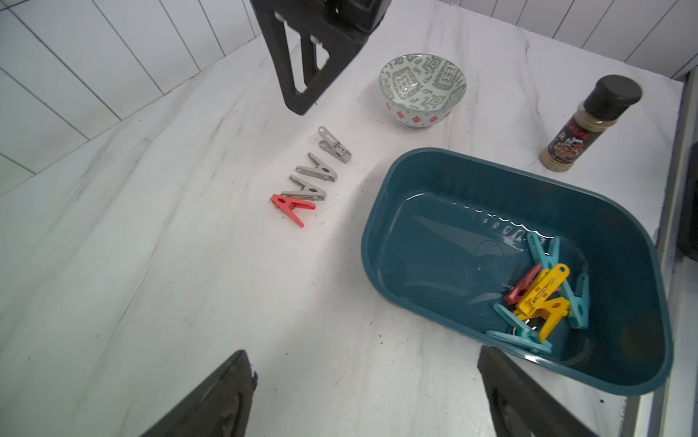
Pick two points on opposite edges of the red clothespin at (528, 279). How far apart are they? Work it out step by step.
Real size ≈ 5.6 cm
Opposite edges: (506, 303), (541, 265)
Size in the image = √((541 - 506)² + (303 - 265)²) = 52 px
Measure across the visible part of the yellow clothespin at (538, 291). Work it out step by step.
Real size ≈ 5.8 cm
Opposite edges: (521, 313), (562, 264)
Size in the image = √((562 - 521)² + (313 - 264)²) = 64 px
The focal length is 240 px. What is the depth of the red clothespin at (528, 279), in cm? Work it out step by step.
Depth = focal length · real size / size in the image = 240 · 5.6 / 52 = 25.8 cm
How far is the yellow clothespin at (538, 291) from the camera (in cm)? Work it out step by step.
Depth = focal length · real size / size in the image = 240 · 5.8 / 64 = 21.8 cm
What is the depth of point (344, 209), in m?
0.303
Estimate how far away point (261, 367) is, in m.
0.228
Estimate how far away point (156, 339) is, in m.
0.239
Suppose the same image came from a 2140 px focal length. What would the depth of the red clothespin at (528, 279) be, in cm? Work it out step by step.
Depth = focal length · real size / size in the image = 2140 · 5.6 / 52 = 230.5 cm
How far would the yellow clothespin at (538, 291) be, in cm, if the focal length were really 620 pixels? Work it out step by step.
Depth = focal length · real size / size in the image = 620 · 5.8 / 64 = 56.2 cm
